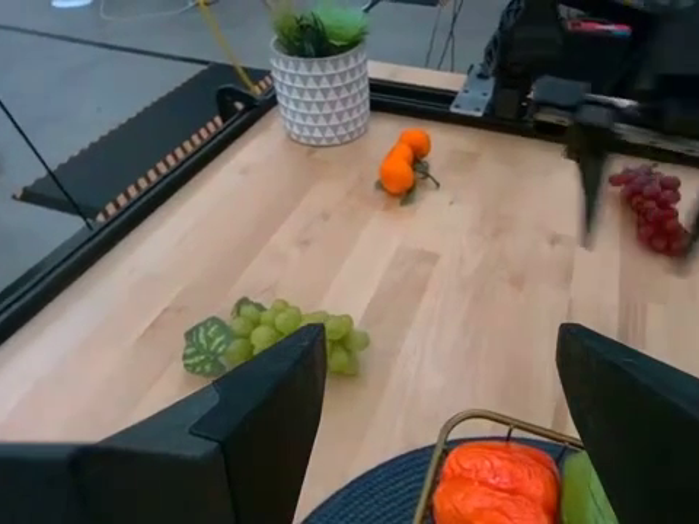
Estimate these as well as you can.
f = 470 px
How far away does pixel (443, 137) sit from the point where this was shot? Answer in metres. 0.690 metres.
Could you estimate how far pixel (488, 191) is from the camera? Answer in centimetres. 59.0 centimetres.
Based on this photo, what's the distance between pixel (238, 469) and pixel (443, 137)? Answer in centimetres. 67.9 centimetres.
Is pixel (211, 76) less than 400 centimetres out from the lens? Yes.
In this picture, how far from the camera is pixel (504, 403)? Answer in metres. 0.382 metres.
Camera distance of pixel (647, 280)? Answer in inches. 18.3 inches.
